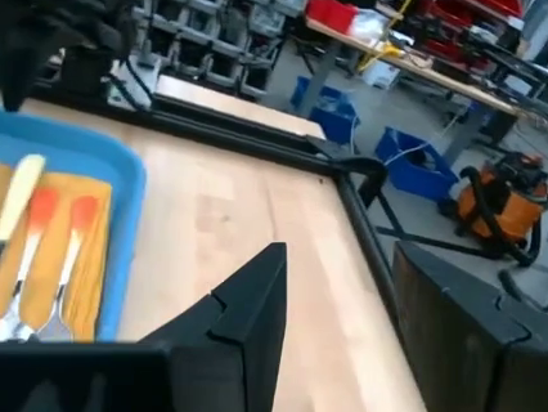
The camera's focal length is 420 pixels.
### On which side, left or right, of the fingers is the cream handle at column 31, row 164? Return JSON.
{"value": "left"}

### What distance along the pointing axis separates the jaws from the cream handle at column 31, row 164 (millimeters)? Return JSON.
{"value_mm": 264}

